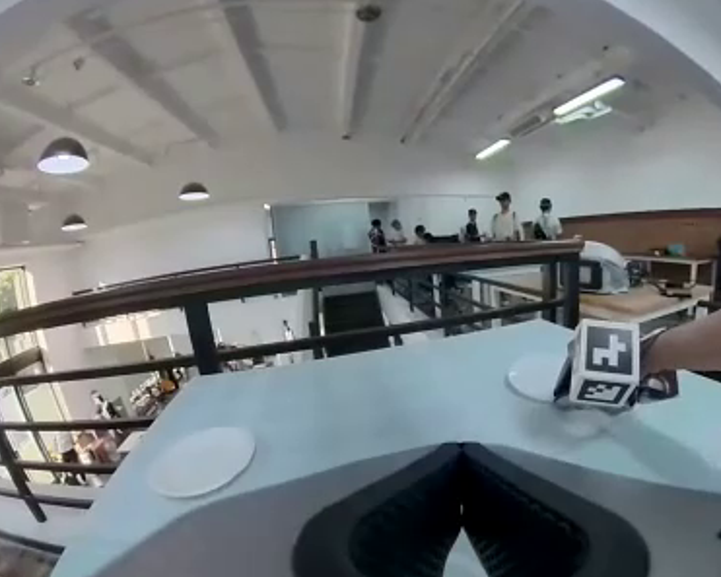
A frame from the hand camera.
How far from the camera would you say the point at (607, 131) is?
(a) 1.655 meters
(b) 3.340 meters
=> (b) 3.340 meters
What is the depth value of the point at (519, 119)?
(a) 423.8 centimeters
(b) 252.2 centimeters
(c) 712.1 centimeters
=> (a) 423.8 centimeters
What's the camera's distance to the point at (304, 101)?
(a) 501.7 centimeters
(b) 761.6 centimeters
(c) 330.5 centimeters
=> (a) 501.7 centimeters
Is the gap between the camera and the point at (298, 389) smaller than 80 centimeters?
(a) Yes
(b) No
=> (a) Yes
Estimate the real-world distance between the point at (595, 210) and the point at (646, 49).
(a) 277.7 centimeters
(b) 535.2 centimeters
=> (a) 277.7 centimeters
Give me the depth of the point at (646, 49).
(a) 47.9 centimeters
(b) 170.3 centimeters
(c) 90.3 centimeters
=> (b) 170.3 centimeters
